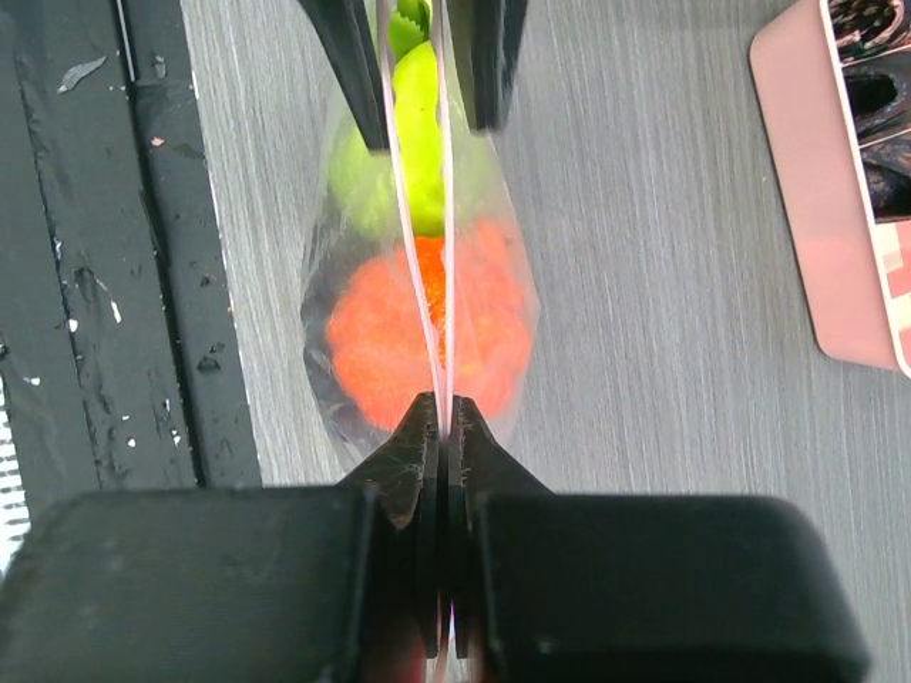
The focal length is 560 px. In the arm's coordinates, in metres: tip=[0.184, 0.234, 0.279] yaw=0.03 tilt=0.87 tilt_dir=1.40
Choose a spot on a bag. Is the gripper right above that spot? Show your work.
Bag: pixel (367, 359)
Where the gripper would land: (413, 384)
Gap right in the image ≈ -0.017 m
Gap up in the image ≈ 0.010 m
Image right, in the arm's axes = (cos(yaw), sin(yaw)) = (cos(0.03), sin(0.03)) = (1.000, 0.030)
Image up, in the arm's axes = (-sin(yaw), cos(yaw)) = (-0.030, 1.000)
Move = gap right · image right + gap up · image up = -0.017 · (1.000, 0.030) + 0.010 · (-0.030, 1.000) = (-0.017, 0.009) m
Goal = tip + move = (0.184, 0.234) + (-0.017, 0.009) = (0.167, 0.243) m
Length of the move = √((-0.017)² + 0.009²) = 0.019 m
Lined up (within 0.02 m)? 0.019 < 0.02, so yes
